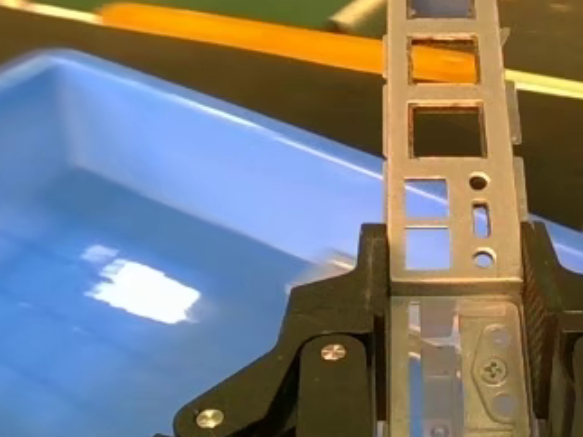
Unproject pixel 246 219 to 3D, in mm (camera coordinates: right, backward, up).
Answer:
(-23, -434, -1)

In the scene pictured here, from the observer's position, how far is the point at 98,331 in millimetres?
384

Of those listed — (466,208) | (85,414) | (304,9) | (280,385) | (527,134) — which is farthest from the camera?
(304,9)

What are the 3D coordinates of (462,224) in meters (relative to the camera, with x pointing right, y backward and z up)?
(0.036, -0.162, -0.001)

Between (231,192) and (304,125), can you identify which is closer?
(231,192)

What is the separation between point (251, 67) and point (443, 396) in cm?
56.1

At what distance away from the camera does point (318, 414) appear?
0.356ft

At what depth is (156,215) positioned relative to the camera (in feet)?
1.480

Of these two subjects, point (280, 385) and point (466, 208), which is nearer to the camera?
point (280, 385)

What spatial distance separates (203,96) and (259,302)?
0.369 ft

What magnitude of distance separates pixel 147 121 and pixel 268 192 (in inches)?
3.14

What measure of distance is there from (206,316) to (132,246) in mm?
67

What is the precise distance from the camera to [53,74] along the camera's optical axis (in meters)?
0.459

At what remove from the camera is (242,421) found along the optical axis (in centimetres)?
11.0

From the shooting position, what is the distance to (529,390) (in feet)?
0.468

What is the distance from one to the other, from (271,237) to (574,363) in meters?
0.322

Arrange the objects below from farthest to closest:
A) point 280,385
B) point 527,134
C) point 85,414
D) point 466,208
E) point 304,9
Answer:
point 304,9, point 527,134, point 85,414, point 466,208, point 280,385

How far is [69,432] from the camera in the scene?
0.339 m

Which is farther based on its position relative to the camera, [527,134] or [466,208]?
[527,134]

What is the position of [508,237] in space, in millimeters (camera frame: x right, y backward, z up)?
(45, -158, -4)

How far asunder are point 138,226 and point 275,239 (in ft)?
0.248

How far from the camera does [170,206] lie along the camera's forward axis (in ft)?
1.499

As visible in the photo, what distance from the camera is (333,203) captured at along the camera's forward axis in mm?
396
